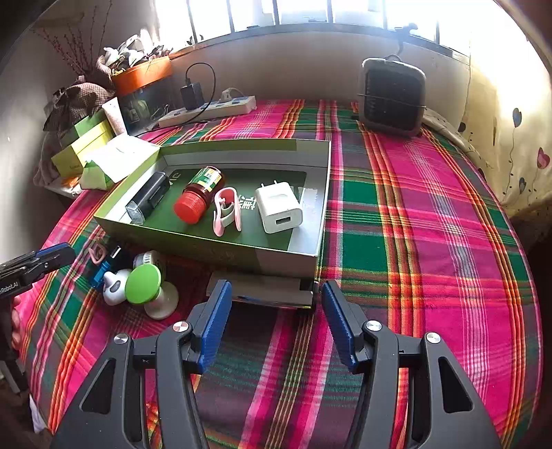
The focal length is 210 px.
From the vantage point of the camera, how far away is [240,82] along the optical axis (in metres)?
0.51

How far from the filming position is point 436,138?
301 mm

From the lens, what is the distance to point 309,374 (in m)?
0.11

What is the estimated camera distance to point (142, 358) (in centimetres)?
6.0

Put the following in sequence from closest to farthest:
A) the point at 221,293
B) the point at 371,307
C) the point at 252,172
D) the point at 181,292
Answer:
the point at 221,293 → the point at 371,307 → the point at 181,292 → the point at 252,172

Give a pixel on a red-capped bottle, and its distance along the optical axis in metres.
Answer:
(198, 199), 0.186 metres

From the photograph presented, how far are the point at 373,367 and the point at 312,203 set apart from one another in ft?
0.53

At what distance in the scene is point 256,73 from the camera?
1.564 feet

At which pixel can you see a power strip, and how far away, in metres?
(210, 109), 0.416 metres

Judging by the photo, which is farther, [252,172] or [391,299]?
[252,172]

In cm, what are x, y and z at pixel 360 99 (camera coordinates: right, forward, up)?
(14.9, 29.6, 23.0)

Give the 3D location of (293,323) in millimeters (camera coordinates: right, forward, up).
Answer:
(13, 131, -60)

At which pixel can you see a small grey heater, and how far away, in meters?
[392, 97], 0.254 meters

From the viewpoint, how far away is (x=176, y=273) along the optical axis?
165 mm

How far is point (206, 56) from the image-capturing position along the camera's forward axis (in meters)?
0.47

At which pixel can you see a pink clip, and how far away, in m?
(226,211), 0.189 m

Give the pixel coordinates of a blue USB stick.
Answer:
(102, 271)

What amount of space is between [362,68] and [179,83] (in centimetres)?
61.1

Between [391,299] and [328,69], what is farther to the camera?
[328,69]

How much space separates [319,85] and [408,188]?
415 mm

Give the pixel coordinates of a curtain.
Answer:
(511, 138)

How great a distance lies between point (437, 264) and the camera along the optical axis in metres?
0.14

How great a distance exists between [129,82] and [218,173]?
0.56 meters
